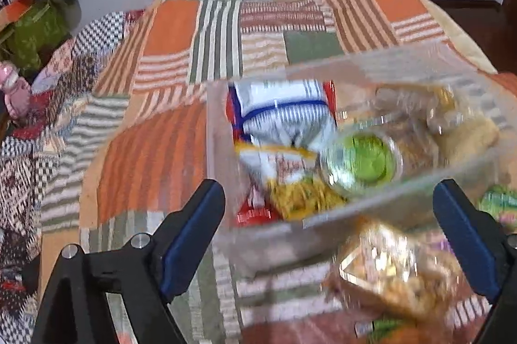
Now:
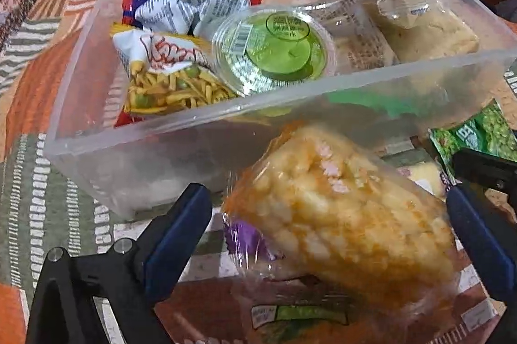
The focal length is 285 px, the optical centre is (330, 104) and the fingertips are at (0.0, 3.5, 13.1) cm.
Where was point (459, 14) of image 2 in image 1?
[484, 112]
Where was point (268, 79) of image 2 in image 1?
[361, 184]
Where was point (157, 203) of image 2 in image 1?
[274, 266]
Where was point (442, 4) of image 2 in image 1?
[472, 111]
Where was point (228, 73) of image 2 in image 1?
[334, 182]
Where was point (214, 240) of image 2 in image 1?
[321, 287]
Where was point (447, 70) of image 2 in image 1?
[475, 166]
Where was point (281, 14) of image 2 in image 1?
[362, 135]
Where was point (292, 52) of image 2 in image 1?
[374, 164]
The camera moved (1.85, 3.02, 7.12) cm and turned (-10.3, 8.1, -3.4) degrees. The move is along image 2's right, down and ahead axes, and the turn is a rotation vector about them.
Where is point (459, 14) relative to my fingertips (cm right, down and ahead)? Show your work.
Match in image 1: (484, 112)
Lens distortion: too large to triangulate
Estimated depth ≈ 19.0 cm
Right of the camera ≈ 9.6 cm
Down from the camera ≈ -6.8 cm
Offset = (right, down, depth) − fingertips = (9.6, -6.8, 19.0) − (0.0, 3.5, 13.1) = (9.6, -10.3, 5.9) cm
Between the fingers? no
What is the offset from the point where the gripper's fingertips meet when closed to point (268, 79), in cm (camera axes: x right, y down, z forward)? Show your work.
Match in image 1: (361, 184)
Lens distortion: small
With the camera's turn undone = (361, 184) rotated by (10.3, -8.1, 3.4) degrees = (317, 131)
Shift in y = 131 − 79 = 52 px
Pixels from centre = 131 − 104 = 27 px
Depth = (focal length × move down − pixels from centre × move ahead) ÷ shift = (285 × 3.02 − 27 × 7.12) ÷ 52 = (860.7 − 192.24) ÷ 52 = 668.46 ÷ 52 = 12.9 cm
Right of the camera = (x − centre x) × depth ÷ focal length = (268 − 330) × 12.9 ÷ 285 = -2.8 cm
Down from the camera = (y − centre y) × depth ÷ focal length = (79 − 104) × 12.9 ÷ 285 = -1.1 cm
Offset = (right, down, depth) − fingertips = (-2.8, -1.1, 12.9) − (0.0, 3.5, 13.1) = (-2.8, -4.6, -0.2) cm
Between the fingers? no
